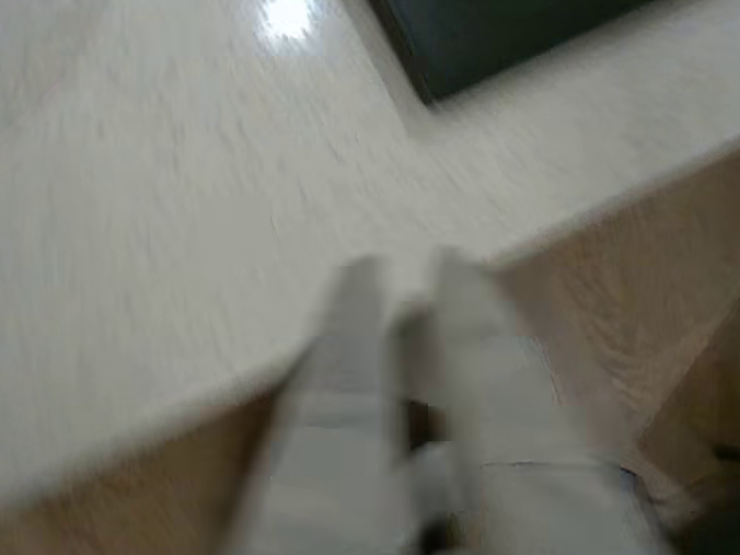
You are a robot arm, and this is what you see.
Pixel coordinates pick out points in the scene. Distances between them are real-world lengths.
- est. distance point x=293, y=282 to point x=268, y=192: 3.8 cm.
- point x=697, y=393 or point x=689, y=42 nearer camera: Point x=689, y=42.
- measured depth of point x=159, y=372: 25.9 cm.
